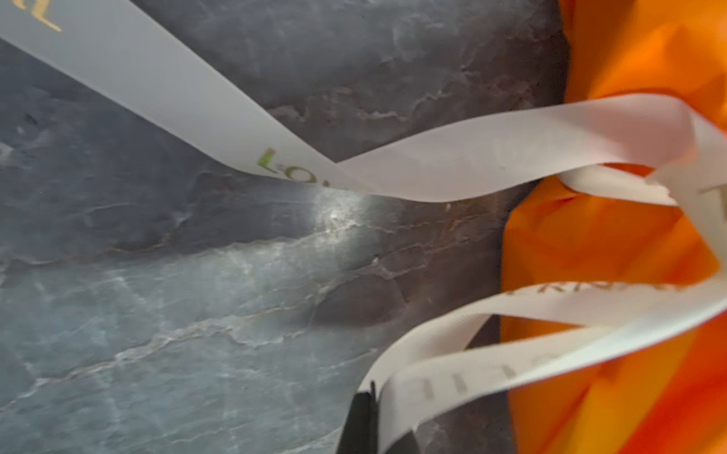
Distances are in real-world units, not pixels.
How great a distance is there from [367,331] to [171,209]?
0.286 feet

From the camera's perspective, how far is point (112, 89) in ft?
0.318

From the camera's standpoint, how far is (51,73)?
0.092 m

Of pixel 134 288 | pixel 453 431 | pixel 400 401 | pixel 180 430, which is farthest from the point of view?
pixel 453 431

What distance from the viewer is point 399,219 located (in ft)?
0.460

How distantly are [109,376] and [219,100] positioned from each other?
9.6 centimetres

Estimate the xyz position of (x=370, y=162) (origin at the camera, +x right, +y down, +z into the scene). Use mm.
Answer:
(2, -21, 126)

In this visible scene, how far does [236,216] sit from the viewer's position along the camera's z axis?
12.2 centimetres

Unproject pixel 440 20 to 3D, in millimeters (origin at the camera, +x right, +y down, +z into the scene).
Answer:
(24, -61, 114)

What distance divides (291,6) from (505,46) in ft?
0.236

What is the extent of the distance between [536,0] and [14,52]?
0.148 metres

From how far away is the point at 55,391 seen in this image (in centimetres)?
12.9

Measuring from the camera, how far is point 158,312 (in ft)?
0.419

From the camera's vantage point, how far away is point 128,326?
0.127m

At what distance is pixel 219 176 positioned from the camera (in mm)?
115

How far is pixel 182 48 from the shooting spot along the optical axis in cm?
9.7

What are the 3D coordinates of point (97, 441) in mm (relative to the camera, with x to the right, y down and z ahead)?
(-96, 72, 142)

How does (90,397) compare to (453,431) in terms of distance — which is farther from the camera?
(453,431)

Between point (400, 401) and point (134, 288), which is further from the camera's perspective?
point (134, 288)

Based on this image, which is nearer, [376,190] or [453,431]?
[376,190]

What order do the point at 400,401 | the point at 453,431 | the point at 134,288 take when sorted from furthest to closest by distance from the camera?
the point at 453,431
the point at 134,288
the point at 400,401

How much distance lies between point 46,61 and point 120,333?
79mm

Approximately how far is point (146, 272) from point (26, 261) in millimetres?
30
